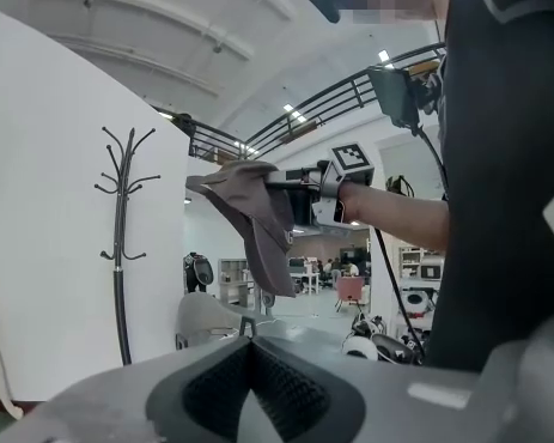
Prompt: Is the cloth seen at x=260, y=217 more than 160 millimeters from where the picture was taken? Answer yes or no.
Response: yes

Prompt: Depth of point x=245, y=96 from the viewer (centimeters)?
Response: about 426.7 centimeters

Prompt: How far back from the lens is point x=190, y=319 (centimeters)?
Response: about 93.1 centimeters

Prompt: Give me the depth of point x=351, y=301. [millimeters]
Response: about 3975 millimeters

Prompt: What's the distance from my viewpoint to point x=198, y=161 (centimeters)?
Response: about 303.1 centimeters

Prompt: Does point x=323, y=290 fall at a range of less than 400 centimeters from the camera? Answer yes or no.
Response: no

